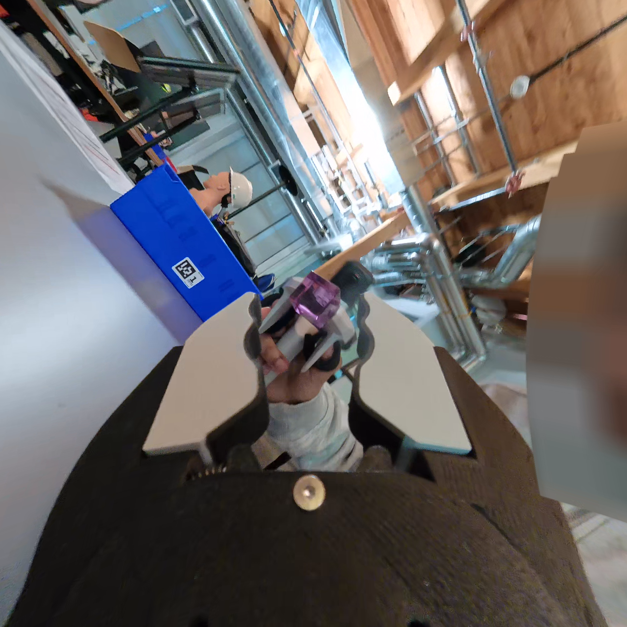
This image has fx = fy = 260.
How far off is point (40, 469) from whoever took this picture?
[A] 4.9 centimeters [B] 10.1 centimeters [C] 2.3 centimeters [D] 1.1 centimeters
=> B
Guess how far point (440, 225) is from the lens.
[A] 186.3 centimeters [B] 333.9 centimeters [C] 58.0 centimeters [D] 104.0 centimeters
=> B
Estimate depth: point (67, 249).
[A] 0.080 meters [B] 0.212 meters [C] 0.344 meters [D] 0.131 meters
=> B
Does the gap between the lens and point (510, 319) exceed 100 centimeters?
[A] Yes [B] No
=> A
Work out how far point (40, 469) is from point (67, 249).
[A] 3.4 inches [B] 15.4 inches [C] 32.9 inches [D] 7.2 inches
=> D
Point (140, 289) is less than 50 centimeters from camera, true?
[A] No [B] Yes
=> B
